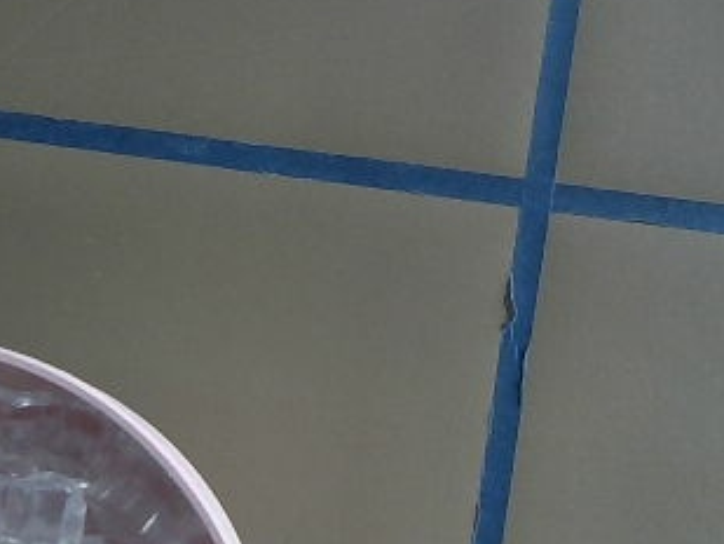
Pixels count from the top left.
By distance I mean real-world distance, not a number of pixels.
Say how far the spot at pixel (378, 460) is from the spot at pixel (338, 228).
approximately 3.2 inches

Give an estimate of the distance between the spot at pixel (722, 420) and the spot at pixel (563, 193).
approximately 3.7 inches

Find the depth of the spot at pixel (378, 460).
approximately 14.7 inches

